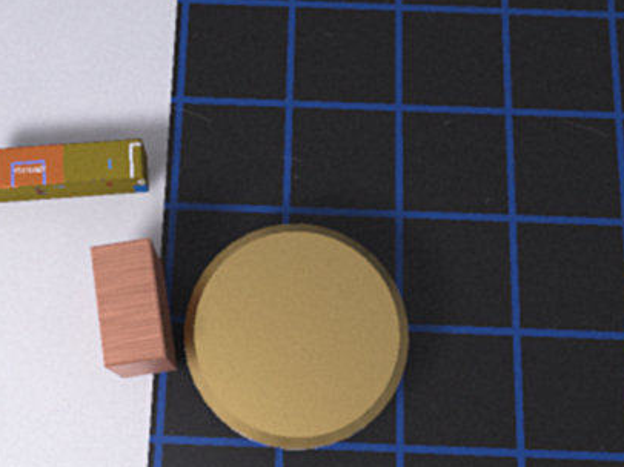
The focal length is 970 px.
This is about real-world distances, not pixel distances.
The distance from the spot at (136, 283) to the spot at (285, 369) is 6 cm.
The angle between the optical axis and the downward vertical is 13 deg.
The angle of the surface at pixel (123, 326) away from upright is 90 deg.
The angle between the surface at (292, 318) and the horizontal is 0 deg.
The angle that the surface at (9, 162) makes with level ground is 0 deg.
